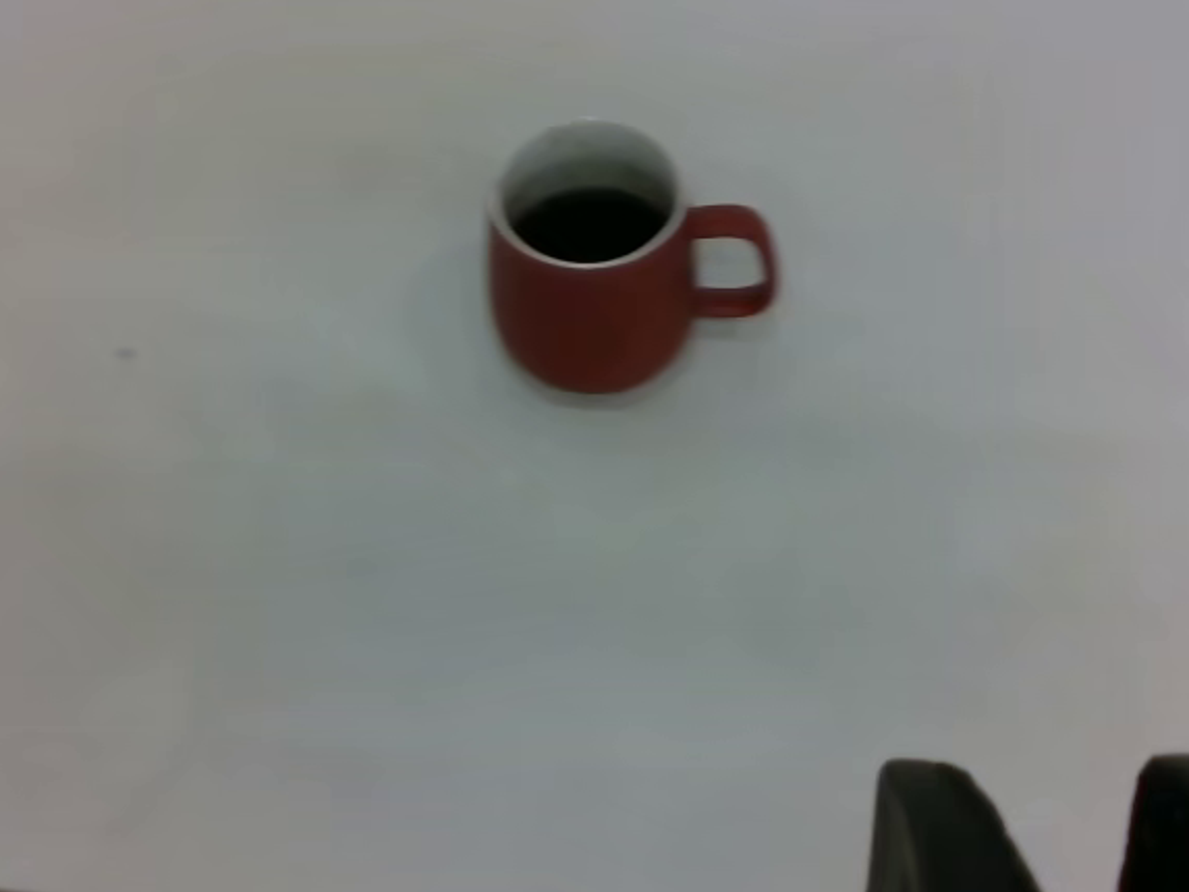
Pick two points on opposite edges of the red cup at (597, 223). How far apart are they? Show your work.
Real size ≈ 10.7 cm
Edge pixels: (542, 133), (676, 353)
Size in the image = √((676 − 542)² + (353 − 133)²) = 258 px
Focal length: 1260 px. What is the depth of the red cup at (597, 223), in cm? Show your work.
Depth = focal length × real size / size in the image = 1260 × 10.7 / 258 = 52.3 cm
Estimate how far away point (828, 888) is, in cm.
45.3
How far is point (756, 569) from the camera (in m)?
0.52
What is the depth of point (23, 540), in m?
0.54
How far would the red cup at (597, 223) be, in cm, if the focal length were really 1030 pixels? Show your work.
Depth = focal length × real size / size in the image = 1030 × 10.7 / 258 = 42.7 cm
